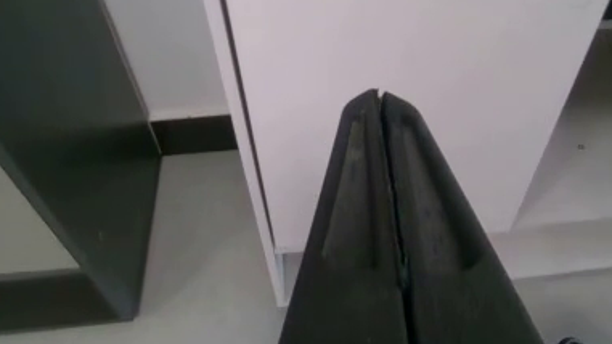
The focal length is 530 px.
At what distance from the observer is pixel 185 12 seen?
57.0 cm

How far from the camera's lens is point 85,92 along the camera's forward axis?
50.0 cm

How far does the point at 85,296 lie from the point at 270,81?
35.7cm

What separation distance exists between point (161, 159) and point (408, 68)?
47.7 cm

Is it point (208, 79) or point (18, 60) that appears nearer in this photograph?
point (18, 60)

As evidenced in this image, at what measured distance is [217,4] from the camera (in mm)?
285

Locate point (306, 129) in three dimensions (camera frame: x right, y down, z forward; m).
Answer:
(0.001, -0.030, 0.365)

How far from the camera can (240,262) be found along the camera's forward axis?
0.624 metres

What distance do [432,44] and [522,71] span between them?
0.227 feet

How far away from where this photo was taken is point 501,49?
31.8 centimetres

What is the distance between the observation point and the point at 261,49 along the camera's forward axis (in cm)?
30.8

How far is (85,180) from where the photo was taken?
488 mm

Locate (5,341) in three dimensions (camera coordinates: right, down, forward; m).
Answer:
(-0.313, 0.176, 0.580)

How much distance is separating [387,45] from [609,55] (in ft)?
1.417

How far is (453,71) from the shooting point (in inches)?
12.99

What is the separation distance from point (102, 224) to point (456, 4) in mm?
388

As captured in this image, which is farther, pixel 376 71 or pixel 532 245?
pixel 532 245

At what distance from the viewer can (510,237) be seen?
1.875 ft

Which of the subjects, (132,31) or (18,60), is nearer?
(18,60)

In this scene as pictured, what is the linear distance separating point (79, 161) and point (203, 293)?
0.686 feet

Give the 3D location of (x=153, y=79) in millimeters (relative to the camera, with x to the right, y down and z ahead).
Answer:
(-184, -113, 642)
